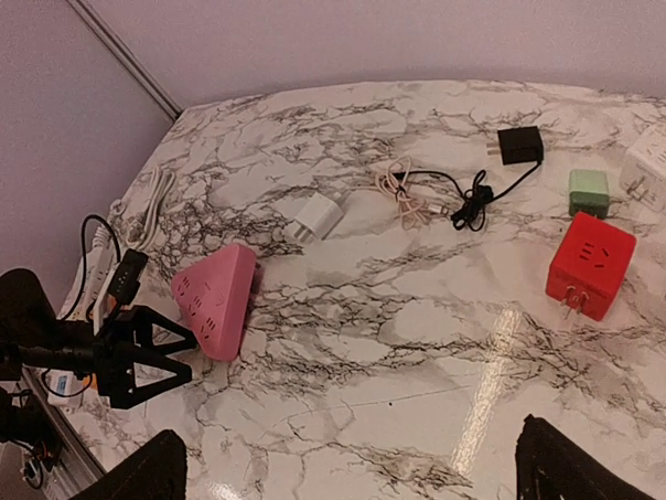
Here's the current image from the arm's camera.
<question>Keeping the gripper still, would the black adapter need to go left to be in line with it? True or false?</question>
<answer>true</answer>
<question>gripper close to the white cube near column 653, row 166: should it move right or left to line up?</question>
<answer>right</answer>
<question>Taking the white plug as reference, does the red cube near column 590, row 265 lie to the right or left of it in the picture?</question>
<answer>right</answer>
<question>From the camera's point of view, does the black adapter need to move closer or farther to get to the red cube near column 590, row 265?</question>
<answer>closer</answer>
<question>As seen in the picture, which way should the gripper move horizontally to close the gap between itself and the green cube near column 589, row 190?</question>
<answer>right</answer>
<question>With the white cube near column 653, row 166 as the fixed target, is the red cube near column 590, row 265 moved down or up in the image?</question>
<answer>up</answer>
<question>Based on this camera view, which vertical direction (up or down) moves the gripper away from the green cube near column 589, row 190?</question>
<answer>down</answer>
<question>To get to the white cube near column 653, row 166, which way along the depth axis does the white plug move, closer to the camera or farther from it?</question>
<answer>closer</answer>
